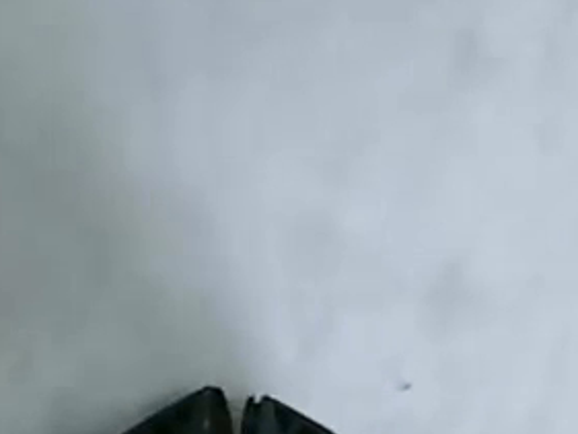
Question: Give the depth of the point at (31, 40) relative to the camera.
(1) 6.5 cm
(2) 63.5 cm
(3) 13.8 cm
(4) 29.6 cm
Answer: 3

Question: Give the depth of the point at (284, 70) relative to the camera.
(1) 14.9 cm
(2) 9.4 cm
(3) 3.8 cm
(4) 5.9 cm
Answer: 1

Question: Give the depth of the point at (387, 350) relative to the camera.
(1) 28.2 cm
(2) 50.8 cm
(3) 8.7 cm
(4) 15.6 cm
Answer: 4

